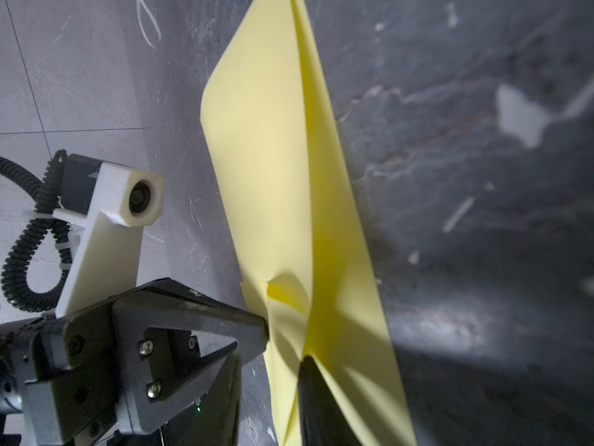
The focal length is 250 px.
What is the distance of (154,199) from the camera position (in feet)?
0.482

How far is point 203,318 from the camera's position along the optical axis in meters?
0.127

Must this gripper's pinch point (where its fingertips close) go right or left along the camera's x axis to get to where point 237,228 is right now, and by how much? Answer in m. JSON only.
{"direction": "left", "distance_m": 0.025}

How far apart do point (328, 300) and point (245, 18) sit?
10.3 centimetres

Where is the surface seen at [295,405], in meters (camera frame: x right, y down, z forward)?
(-0.001, 0.079, 0.116)

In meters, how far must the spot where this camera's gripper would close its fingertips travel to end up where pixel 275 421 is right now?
0.067

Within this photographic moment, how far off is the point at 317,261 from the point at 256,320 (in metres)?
0.062

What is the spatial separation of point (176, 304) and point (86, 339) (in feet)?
0.134

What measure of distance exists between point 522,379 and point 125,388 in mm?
155

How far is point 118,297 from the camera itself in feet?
0.418

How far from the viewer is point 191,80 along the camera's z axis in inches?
6.35

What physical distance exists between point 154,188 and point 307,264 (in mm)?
111

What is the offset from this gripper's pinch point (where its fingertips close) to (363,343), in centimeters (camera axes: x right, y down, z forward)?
(3.1, -1.6, -1.4)

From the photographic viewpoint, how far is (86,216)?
0.124 meters

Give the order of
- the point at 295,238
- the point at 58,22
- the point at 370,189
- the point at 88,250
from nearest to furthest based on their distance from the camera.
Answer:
the point at 370,189 → the point at 295,238 → the point at 88,250 → the point at 58,22

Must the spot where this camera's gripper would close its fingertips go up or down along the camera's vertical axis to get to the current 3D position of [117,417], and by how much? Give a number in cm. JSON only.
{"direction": "down", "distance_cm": 4.5}

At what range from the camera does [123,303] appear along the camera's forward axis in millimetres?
119

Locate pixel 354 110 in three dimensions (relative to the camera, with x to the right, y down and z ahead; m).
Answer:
(0.014, -0.026, 0.065)

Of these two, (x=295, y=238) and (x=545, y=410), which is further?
(x=295, y=238)

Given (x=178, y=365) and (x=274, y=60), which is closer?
(x=274, y=60)

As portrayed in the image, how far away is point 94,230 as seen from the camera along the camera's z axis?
123 millimetres

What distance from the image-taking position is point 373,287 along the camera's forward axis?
0.236ft

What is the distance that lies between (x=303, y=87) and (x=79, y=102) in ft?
2.087

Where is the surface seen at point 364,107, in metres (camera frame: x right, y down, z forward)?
(0.016, -0.026, 0.063)

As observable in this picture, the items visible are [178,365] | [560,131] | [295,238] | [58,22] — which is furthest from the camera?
[58,22]

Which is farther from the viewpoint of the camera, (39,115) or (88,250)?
(39,115)

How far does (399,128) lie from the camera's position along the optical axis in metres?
0.057
